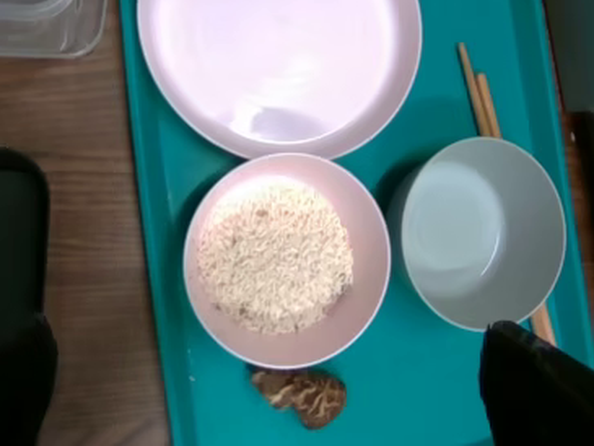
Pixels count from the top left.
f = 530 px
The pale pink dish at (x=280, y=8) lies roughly 29 centimetres from the fingertips.
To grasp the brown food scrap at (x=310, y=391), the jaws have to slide right.
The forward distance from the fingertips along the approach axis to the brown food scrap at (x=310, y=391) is 15 centimetres.
